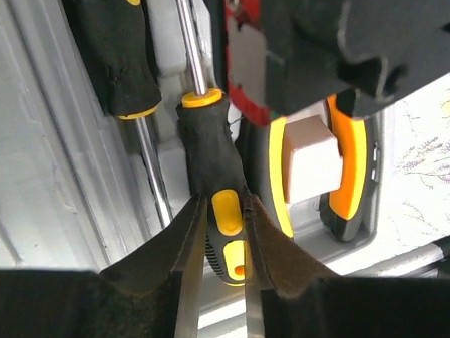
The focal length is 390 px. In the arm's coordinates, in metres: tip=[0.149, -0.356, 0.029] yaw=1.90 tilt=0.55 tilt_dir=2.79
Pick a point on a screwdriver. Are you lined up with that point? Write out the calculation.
Screwdriver: at (215, 170)
Going straight down, the gripper lands at: (217, 203)
Gap right in the picture ≈ -0.002 m
Gap up in the picture ≈ 0.016 m
Picture right, in the arm's axes = (cos(yaw), sin(yaw)) = (cos(1.90), sin(1.90)) = (-0.323, 0.946)
Picture up, in the arm's axes = (-sin(yaw), cos(yaw)) = (-0.946, -0.323)
Move = gap right × picture right + gap up × picture up = -0.002 × (-0.323, 0.946) + 0.016 × (-0.946, -0.323) = (-0.014, -0.007) m
Target = tip + move = (0.149, -0.356) + (-0.014, -0.007) = (0.135, -0.363) m
Distance to move = √((-0.014)² + (-0.007)²) = 0.016 m
Lined up (within 0.02 m)? 0.016 < 0.02, so yes
